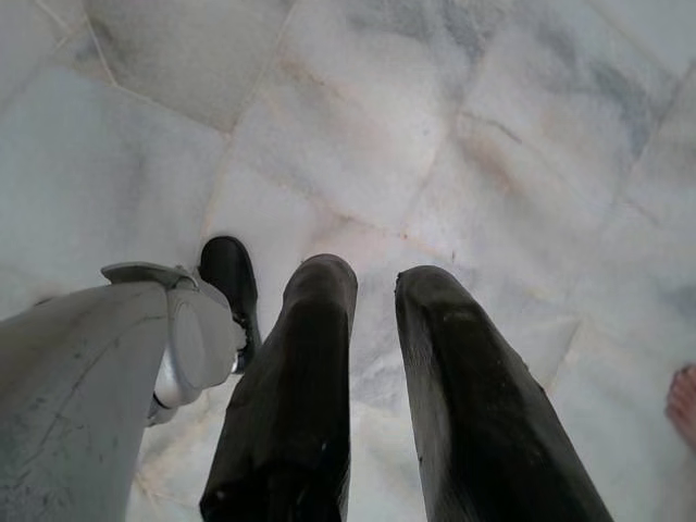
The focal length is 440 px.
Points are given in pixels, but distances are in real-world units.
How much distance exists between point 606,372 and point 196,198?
0.71 metres

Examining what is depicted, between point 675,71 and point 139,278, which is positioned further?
point 675,71

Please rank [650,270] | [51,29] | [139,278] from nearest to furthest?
[139,278] < [51,29] < [650,270]

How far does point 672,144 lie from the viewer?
685 mm

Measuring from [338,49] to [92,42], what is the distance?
1.086 ft

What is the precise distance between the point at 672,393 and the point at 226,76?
859mm

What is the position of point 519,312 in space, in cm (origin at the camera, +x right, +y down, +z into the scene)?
(27.7, 9.3, 69.6)

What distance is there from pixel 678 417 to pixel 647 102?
20.11 inches

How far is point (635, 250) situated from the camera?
0.70m

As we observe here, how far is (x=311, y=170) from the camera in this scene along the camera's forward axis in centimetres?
63.7

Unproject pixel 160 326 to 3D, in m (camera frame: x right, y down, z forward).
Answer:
(-0.090, 0.035, 0.215)

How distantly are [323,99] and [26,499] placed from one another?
592mm

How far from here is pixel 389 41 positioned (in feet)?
2.05

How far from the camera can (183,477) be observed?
0.66 metres

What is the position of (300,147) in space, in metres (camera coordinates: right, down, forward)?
(-0.063, -0.153, 0.631)

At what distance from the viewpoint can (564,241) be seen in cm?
68.7

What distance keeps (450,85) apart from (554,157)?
7.62 inches

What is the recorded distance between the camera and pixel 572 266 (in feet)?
2.27

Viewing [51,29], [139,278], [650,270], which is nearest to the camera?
[139,278]

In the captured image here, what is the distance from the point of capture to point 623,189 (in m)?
0.69

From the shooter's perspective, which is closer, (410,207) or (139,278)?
(139,278)

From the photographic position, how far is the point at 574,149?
670 mm

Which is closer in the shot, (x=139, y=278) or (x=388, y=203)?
(x=139, y=278)
